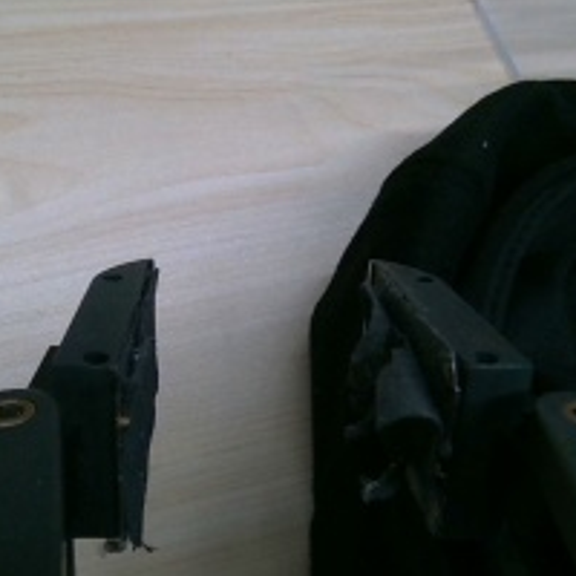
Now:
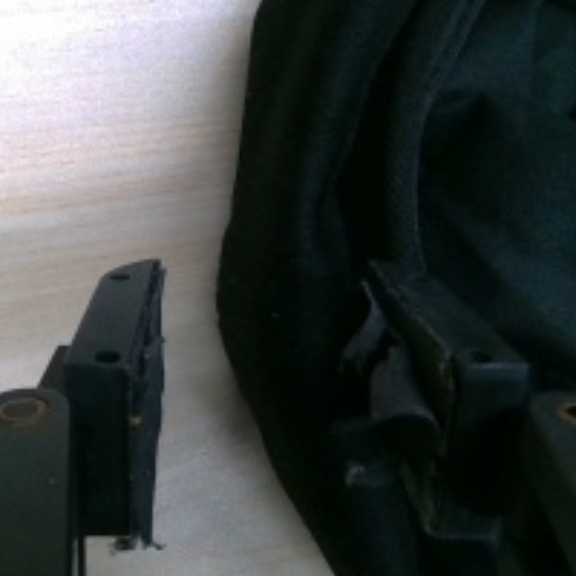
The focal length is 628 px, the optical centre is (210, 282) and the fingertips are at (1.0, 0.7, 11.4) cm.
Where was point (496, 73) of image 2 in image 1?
[541, 343]
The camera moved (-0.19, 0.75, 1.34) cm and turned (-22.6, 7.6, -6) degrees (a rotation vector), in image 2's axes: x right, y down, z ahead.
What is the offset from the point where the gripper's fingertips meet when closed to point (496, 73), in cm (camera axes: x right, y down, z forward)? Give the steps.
Same point in image 1: (541, 343)
Lens distortion: small
With the camera's turn undone = (541, 343) rotated by (22.6, -7.6, 6) degrees = (453, 123)
Parallax in y = 123 − 73 = 50 px
Pixels from centre = 123 − 282 = -159 px
Depth = (focal length × move down − pixels from centre × move ahead) ÷ parallax = (628 × 0.75 − (-159) × 1.34) ÷ 50 = (471 − (-213.06)) ÷ 50 = 684.06 ÷ 50 = 13.7 cm
Right of the camera = (x − centre x) × depth ÷ focal length = (496 − 210) × 13.7 ÷ 628 = 6.2 cm
Down from the camera = (y − centre y) × depth ÷ focal length = (73 − 282) × 13.7 ÷ 628 = -4.6 cm
Offset = (right, down, depth) − fingertips = (6.2, -4.6, 13.7) − (1.0, 0.7, 11.4) = (5.2, -5.3, 2.3) cm
Is that point where the fingertips would close? no
